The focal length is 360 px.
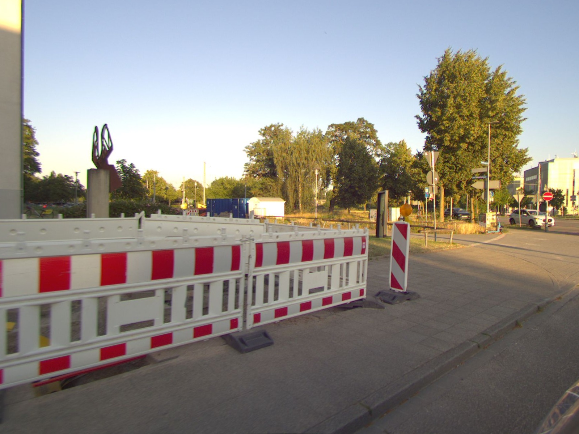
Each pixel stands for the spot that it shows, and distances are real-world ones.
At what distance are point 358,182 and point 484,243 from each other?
30.1m

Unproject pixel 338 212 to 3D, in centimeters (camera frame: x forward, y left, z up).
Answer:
(4291, -580, 56)

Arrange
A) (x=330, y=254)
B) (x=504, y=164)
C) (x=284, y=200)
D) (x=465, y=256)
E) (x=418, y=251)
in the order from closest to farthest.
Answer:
(x=330, y=254) → (x=465, y=256) → (x=418, y=251) → (x=504, y=164) → (x=284, y=200)

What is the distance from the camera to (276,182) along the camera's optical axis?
4798 cm

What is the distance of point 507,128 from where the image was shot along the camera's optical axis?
24.4 meters

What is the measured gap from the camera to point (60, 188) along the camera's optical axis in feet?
213

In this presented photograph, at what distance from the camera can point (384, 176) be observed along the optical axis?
2138 inches

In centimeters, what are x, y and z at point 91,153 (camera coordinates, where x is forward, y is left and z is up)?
(1642, 907, 279)

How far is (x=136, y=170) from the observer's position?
38888 mm

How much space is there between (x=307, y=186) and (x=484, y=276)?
37676mm

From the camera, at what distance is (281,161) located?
1812 inches

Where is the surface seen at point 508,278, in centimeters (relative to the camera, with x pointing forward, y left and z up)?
(750, -455, -123)

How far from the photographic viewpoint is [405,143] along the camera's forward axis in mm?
54951

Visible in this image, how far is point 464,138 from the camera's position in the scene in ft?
76.5

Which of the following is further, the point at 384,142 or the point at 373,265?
the point at 384,142

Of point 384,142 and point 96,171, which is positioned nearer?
point 96,171

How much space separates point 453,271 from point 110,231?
7.00 metres

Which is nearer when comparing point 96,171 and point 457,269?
point 457,269

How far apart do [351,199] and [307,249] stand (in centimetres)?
3906

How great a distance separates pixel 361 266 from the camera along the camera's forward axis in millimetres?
8338

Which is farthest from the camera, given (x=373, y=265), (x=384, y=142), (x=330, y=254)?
(x=384, y=142)

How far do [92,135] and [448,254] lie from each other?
15345 millimetres

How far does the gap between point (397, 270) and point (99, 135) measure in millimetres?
13433
